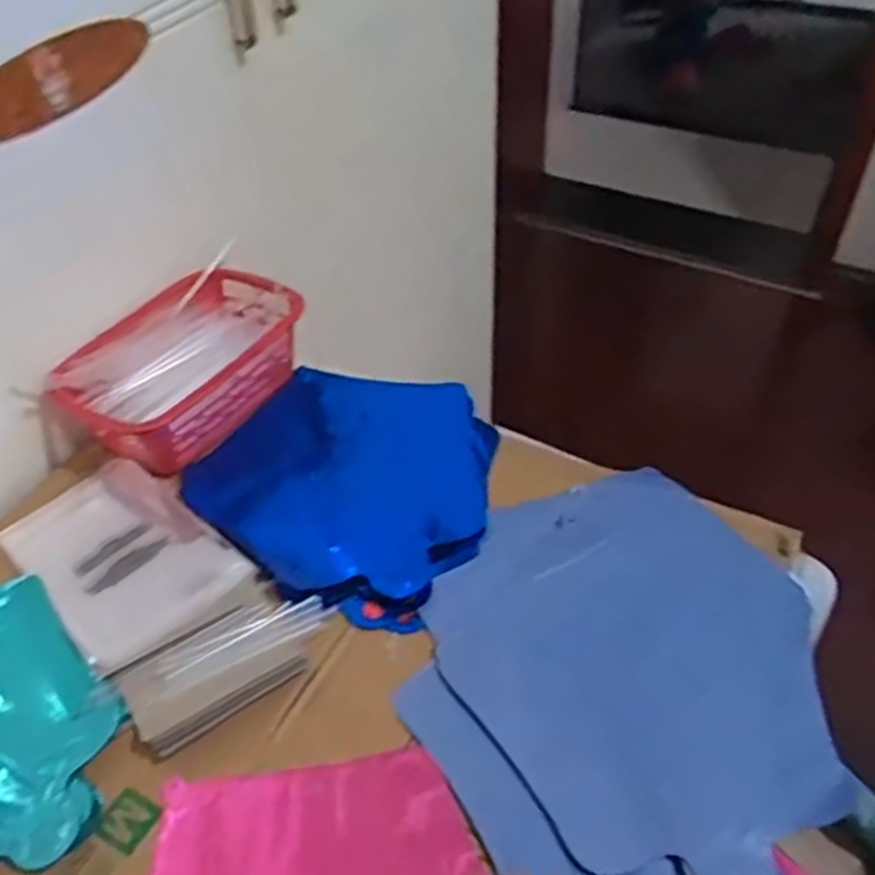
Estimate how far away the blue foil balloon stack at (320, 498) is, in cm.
66.4
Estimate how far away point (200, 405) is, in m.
0.711
